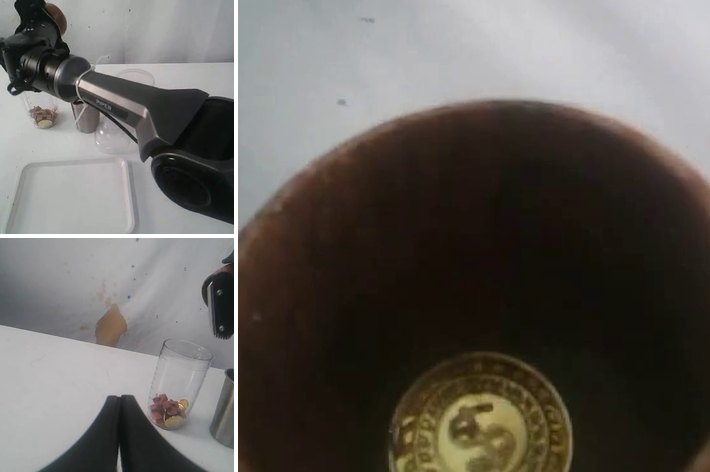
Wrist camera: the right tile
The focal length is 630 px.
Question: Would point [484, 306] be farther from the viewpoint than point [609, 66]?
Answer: no

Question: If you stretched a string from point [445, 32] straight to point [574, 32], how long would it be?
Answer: around 103 millimetres

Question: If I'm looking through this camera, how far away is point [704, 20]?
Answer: around 475 millimetres

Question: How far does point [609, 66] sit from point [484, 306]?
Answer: around 401 millimetres

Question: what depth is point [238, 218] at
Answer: around 569 millimetres

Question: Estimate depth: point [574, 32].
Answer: around 491 millimetres

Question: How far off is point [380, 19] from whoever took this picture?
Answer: around 509 millimetres

